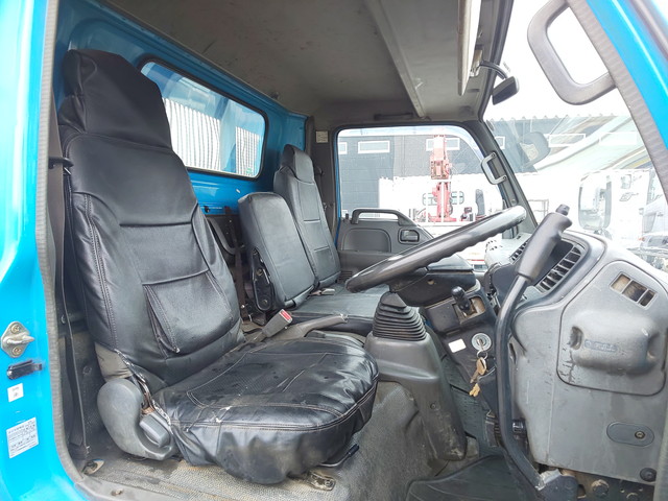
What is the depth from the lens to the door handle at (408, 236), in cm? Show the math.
Opposite edges: (398, 236), (419, 236)
True size across the view ≈ 10.9 cm
Apparent size = 419 − 398 = 21 px
Focal length ≈ 390 px
Distance from the camera = focal length × true size / apparent size = 390 × 10.9 / 21 = 202.4 cm
